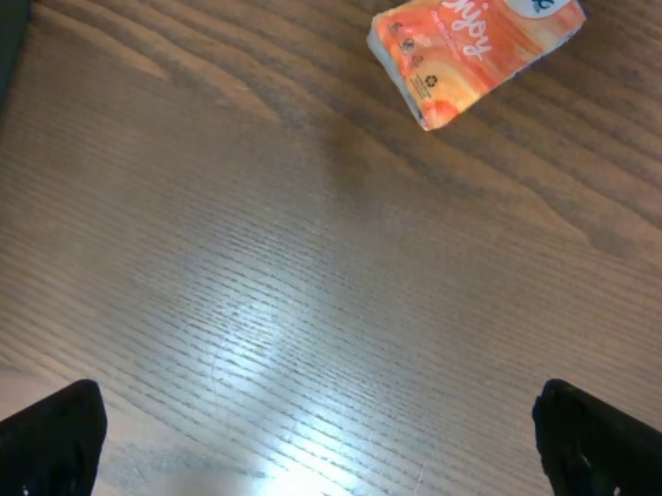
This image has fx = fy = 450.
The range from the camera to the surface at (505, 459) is 238 mm.
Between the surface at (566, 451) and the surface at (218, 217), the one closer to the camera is the surface at (566, 451).
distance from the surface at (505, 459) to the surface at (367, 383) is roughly 83 mm
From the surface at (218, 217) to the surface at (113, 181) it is 59 mm.
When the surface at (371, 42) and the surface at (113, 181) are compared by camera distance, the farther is the surface at (113, 181).
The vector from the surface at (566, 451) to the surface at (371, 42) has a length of 174 mm.
